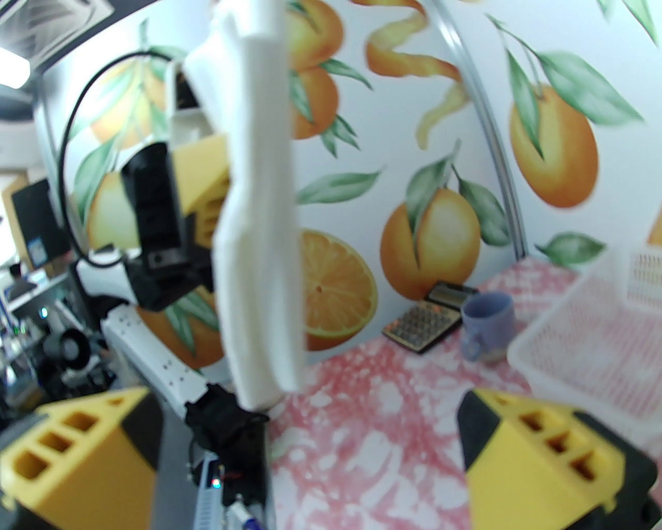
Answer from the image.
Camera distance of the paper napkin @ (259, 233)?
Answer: roughly 11.0 centimeters
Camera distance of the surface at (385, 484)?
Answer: roughly 34.9 centimeters
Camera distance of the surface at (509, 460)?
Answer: roughly 6.0 centimeters
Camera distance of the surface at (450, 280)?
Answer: roughly 81.1 centimeters
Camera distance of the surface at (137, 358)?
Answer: roughly 44.9 centimeters
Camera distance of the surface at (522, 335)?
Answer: roughly 36.0 centimeters
